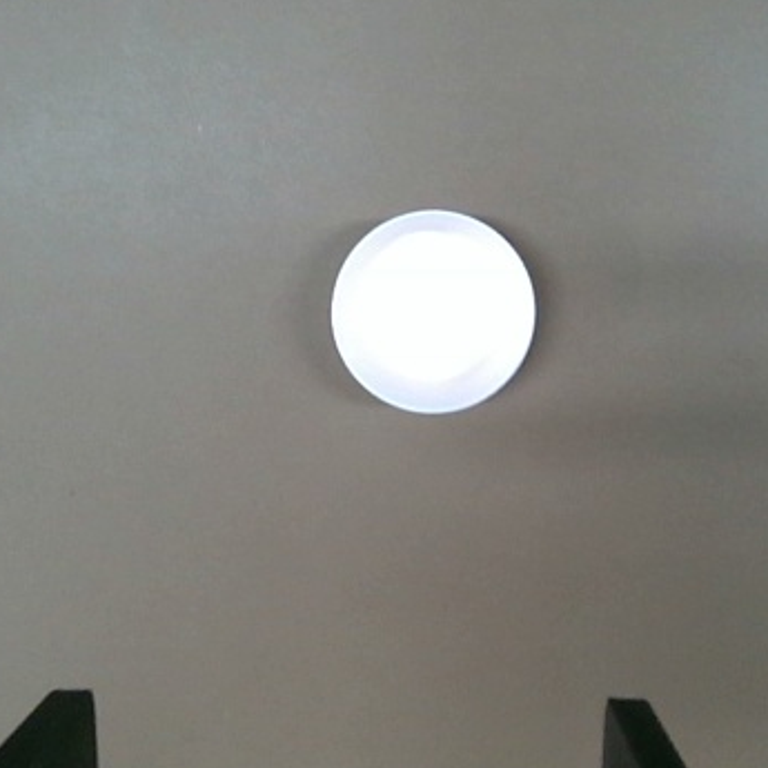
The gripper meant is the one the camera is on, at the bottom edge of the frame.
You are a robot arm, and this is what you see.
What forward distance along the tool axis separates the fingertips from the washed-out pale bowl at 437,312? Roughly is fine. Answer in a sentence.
The remaining forward travel before the fingers are even with the washed-out pale bowl at 437,312 is 16 inches.

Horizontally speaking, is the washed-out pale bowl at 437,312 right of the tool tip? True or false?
true

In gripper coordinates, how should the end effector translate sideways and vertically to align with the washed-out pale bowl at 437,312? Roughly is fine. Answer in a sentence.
The in-plane displacement from the gripper axis to the washed-out pale bowl at 437,312 amounts to 1 inch to the right and 4 inches up.

